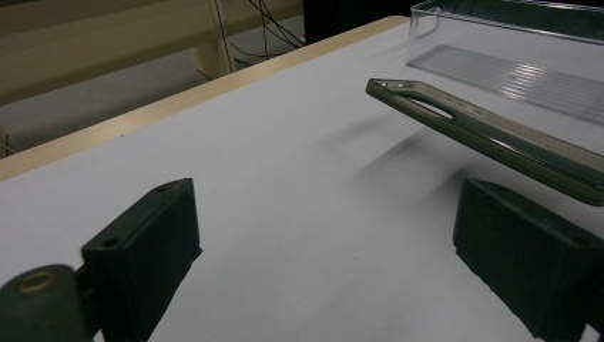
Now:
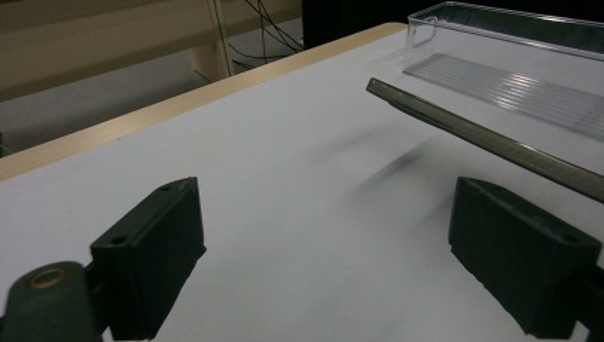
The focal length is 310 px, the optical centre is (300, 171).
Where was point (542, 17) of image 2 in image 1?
[547, 5]
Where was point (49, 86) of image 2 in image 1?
[52, 87]
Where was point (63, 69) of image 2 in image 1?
[66, 70]
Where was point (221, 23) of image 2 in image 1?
[222, 22]
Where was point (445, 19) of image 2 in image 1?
[448, 10]
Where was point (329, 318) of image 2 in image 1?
[335, 310]
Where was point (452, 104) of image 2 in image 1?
[456, 95]
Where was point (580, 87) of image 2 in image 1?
[588, 75]
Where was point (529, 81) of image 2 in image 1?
[536, 71]
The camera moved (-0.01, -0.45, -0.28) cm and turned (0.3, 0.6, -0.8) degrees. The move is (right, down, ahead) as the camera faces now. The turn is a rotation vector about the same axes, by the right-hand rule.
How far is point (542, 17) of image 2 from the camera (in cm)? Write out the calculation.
Same point in image 1: (547, 5)
Lens distortion: small
With the camera's turn undone = (547, 5) rotated by (-0.3, -0.6, 0.8) degrees = (543, 12)
Shift in y = 12 - 17 = -5 px, too small to triangulate
Depth ≈ 35.5 cm
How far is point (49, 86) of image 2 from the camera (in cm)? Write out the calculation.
Same point in image 1: (52, 87)
Lens distortion: small
With the camera's turn undone = (52, 87) rotated by (-0.3, -0.6, 0.8) degrees = (48, 85)
Shift in x = 48 - 49 = -1 px, too small to triangulate
Depth ≈ 129.8 cm
